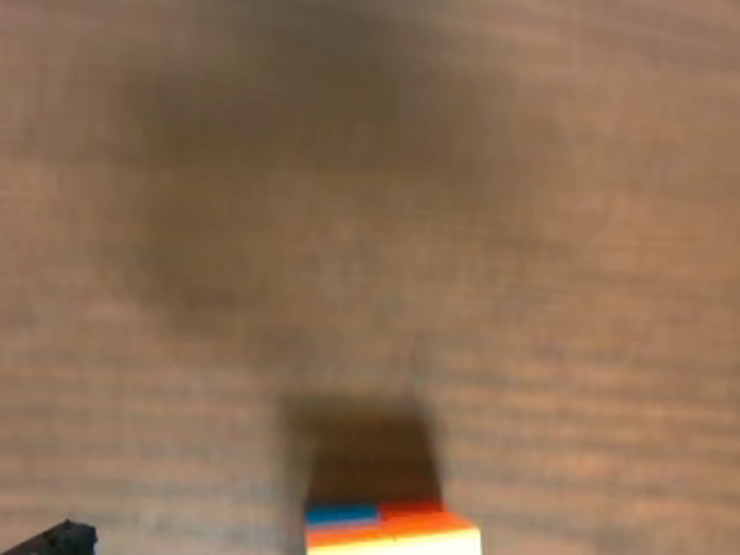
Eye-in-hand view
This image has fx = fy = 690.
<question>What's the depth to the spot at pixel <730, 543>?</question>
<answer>Roughly 0.251 metres.</answer>
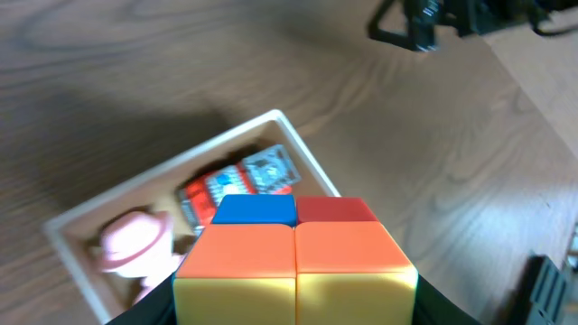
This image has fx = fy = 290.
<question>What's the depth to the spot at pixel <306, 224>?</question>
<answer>Roughly 0.080 metres.</answer>
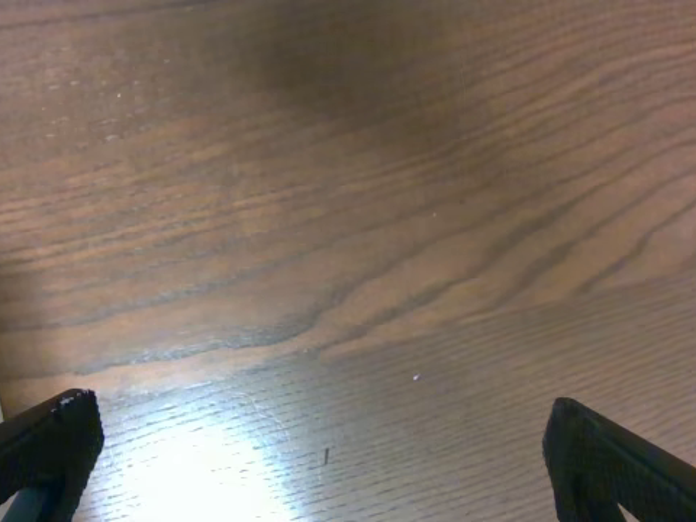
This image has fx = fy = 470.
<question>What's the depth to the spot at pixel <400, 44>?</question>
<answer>Roughly 0.246 metres.</answer>
